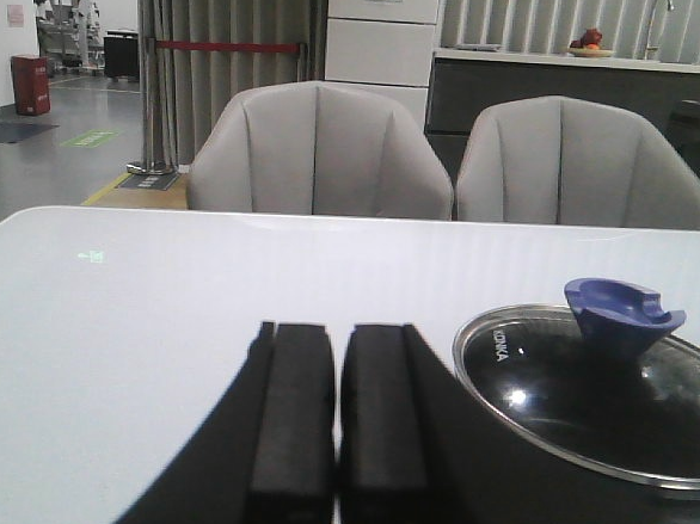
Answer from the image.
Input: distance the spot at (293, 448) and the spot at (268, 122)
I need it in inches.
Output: 42.3 inches
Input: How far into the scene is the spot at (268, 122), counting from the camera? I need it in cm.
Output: 110.4 centimetres
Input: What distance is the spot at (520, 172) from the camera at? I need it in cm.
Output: 117.2 centimetres
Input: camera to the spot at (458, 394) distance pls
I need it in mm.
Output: 91 millimetres
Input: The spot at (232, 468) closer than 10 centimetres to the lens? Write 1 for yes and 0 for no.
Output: 1
